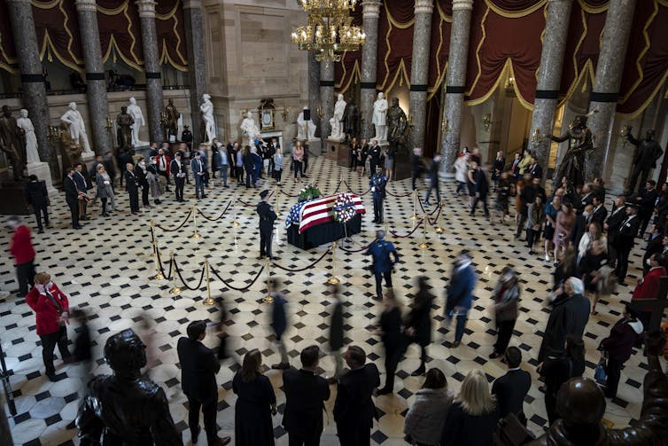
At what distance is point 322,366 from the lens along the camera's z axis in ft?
21.3

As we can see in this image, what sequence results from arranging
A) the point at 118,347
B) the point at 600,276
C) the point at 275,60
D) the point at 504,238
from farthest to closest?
1. the point at 275,60
2. the point at 504,238
3. the point at 600,276
4. the point at 118,347

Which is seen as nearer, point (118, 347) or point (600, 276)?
point (118, 347)

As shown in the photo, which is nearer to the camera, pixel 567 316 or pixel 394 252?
pixel 567 316

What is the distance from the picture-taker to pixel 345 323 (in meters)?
7.55

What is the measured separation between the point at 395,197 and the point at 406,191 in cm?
111

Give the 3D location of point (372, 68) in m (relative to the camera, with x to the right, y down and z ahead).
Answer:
(1.53, -6.10, 18.72)

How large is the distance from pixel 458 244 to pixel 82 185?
9.20 meters

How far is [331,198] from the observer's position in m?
10.6

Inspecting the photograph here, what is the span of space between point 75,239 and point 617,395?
35.5 ft

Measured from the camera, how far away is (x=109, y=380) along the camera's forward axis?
8.32 ft

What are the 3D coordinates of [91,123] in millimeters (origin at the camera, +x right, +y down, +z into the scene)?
(-8811, -3608, 17188)

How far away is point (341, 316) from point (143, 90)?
17005 mm

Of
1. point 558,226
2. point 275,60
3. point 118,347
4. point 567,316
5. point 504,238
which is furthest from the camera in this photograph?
point 275,60

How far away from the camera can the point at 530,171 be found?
1270 centimetres

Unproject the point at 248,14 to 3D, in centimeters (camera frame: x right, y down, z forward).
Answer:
(-328, -798, 1811)

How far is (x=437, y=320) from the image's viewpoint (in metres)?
7.64

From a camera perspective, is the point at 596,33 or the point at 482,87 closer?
the point at 596,33

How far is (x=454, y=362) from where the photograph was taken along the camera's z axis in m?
6.61

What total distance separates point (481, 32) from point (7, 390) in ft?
49.7

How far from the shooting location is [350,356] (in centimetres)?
416

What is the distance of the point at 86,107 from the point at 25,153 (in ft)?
13.9

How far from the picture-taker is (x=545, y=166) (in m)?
14.3
